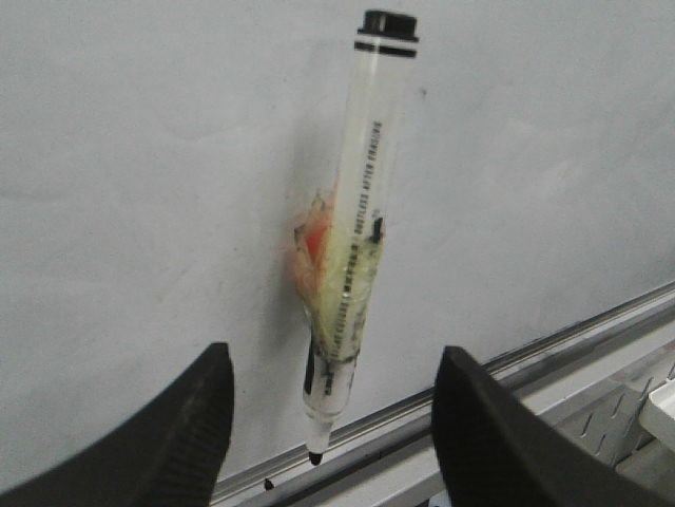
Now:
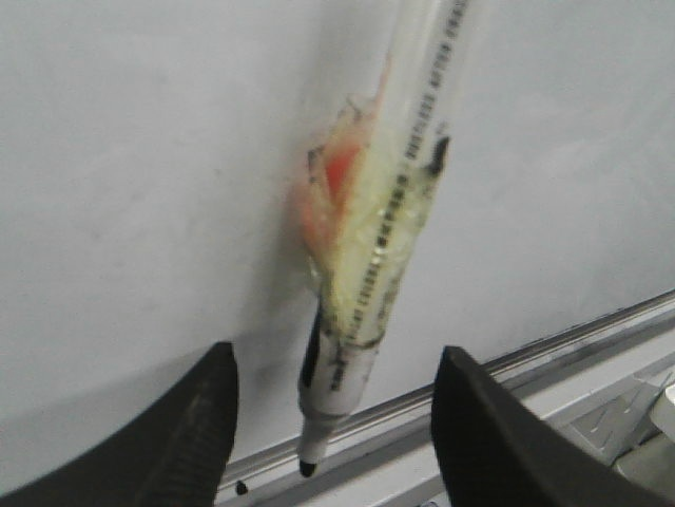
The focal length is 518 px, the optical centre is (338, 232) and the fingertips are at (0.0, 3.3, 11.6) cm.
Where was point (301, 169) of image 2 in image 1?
[291, 241]
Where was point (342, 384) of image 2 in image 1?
[332, 390]
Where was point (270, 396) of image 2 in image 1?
[285, 409]
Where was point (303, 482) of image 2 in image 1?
[317, 480]
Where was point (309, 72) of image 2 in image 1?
[289, 180]
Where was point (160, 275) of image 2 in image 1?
[200, 320]
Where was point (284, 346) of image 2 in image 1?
[292, 368]
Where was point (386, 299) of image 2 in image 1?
[355, 327]
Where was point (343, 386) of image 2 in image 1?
[333, 391]
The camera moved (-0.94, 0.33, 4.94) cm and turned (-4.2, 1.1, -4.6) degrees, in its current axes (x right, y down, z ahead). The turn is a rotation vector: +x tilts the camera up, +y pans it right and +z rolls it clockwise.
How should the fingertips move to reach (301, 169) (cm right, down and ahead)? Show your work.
Same point in image 1: (291, 241)
Lens distortion: small
With the camera's turn undone = (291, 241) rotated by (4.2, -1.1, 4.6) degrees = (282, 199)
Shift in y = 199 - 169 = 30 px
Pixels from centre = 199 - 232 = -33 px
Depth = (focal length * move down - pixels from centre * move ahead) / shift = (518 * 0.33 - (-33) * 4.94) / 30 = (170.94 - (-163.02)) / 30 = 333.96 / 30 = 11.1 cm
Right of the camera = (x - centre x) * depth / focal length = (301 - 338) * 11.1 / 518 = -0.8 cm
Down from the camera = (y - centre y) * depth / focal length = (169 - 232) * 11.1 / 518 = -1.3 cm
From the fingertips = (right, down, depth) - fingertips = (-0.8, -1.3, 11.1) - (0.0, 3.3, 11.6) = (-0.8, -4.6, -0.5) cm
Between the fingers? no
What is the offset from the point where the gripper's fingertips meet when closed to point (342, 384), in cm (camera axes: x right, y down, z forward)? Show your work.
Same point in image 1: (332, 390)
Lens distortion: small
With the camera's turn undone = (332, 390) rotated by (4.2, -1.1, 4.6) degrees = (311, 348)
Shift in y = 348 - 384 = -36 px
Pixels from centre = 348 - 232 = 116 px
Depth = (focal length * move down - pixels from centre * move ahead) / shift = (518 * 0.33 - 116 * 4.94) / (-36) = (170.94 - 573.04) / (-36) = -402.1 / (-36) = 11.2 cm
Right of the camera = (x - centre x) * depth / focal length = (342 - 338) * 11.2 / 518 = 0.1 cm
Down from the camera = (y - centre y) * depth / focal length = (384 - 232) * 11.2 / 518 = 3.3 cm
From the fingertips = (right, down, depth) - fingertips = (0.1, 3.3, 11.2) - (0.0, 3.3, 11.6) = (0.1, 0.0, -0.4) cm
Between the fingers? yes
